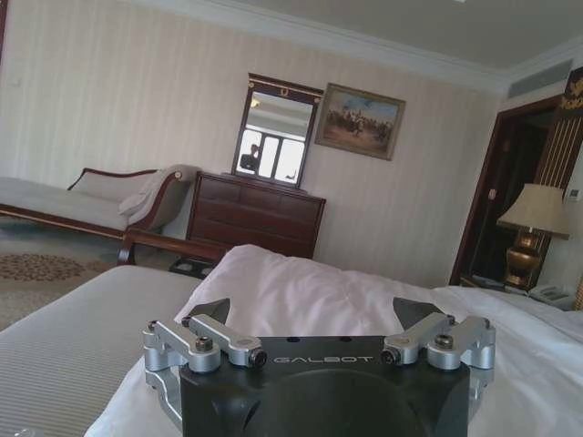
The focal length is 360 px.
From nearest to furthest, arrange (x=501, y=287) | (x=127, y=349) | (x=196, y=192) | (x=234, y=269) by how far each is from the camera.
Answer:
(x=127, y=349) → (x=234, y=269) → (x=501, y=287) → (x=196, y=192)

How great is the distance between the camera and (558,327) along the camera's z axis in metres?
1.246

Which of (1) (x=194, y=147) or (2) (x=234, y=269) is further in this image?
(1) (x=194, y=147)

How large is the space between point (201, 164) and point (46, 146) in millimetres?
1541

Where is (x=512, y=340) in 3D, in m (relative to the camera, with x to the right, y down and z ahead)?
(0.736, 0.395, 1.198)

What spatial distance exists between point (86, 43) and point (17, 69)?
2.307ft

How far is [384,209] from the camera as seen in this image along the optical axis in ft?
12.321

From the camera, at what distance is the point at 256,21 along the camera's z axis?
3.456 meters

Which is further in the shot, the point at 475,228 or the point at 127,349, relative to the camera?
the point at 475,228

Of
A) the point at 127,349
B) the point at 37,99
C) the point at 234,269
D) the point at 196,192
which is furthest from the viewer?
the point at 37,99

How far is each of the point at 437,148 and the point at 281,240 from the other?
189.9 cm

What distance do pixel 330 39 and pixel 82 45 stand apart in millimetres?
2390

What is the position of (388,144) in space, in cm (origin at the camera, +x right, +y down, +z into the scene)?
(97.1, -80.7, 365.7)

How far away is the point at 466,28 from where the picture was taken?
2921 millimetres

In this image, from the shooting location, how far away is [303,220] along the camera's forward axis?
3233 mm

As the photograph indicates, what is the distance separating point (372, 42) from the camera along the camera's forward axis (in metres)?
3.499

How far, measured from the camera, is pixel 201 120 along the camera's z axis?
3565 mm

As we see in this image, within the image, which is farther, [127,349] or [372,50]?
[372,50]

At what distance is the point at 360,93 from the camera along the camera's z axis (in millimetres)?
3577

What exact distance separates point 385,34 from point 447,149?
1.295 metres

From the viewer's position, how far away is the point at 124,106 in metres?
3.517

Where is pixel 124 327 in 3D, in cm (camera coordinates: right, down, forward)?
(-50.6, 31.1, 107.2)

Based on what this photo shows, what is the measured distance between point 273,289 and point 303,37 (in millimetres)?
3078
